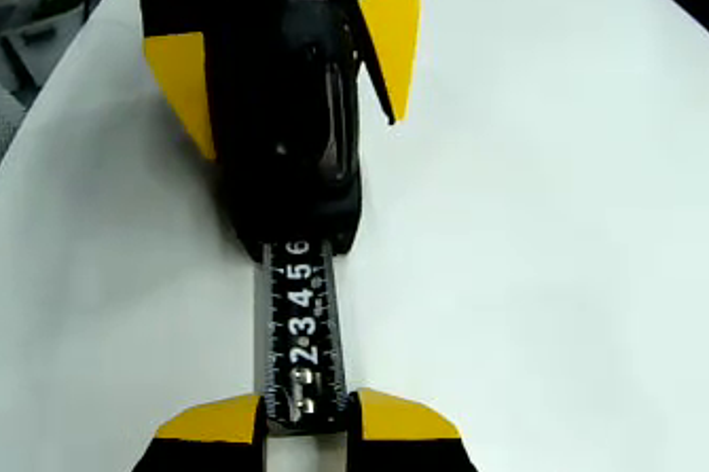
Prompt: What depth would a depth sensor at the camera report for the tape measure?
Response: approximately 4.6 inches

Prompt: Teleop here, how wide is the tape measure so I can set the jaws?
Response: approximately 0.9 inches

